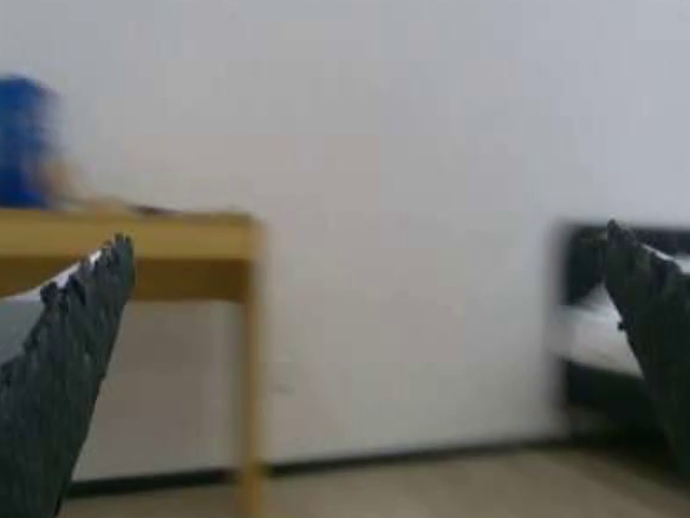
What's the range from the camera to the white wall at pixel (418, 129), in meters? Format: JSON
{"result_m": 2.623}

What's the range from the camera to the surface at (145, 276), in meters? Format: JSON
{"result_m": 2.084}

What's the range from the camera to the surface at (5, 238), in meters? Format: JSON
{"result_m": 1.618}

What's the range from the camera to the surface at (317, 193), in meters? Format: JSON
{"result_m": 2.453}

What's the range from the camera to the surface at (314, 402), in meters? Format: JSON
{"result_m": 2.436}

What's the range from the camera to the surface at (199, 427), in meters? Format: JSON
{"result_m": 2.262}

